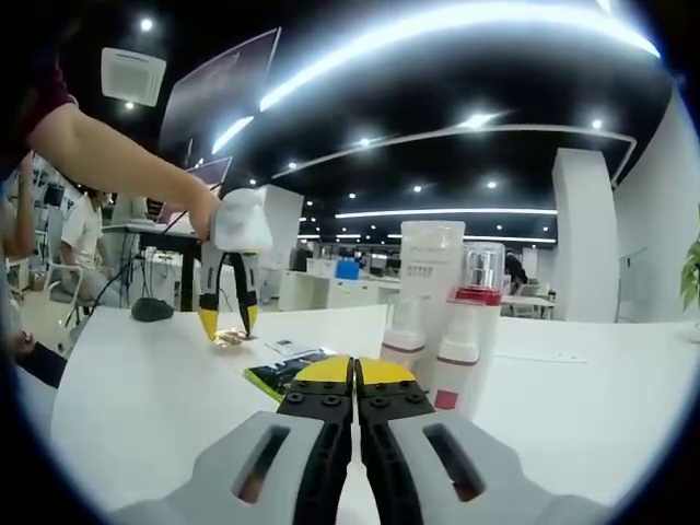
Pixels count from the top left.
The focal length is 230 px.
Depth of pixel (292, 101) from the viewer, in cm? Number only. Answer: 232.6
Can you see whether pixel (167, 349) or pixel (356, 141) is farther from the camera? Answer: pixel (356, 141)
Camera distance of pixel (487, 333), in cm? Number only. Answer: 14.4
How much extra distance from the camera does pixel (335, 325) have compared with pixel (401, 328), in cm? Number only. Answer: 38.3
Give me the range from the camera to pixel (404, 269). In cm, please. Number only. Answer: 20.3
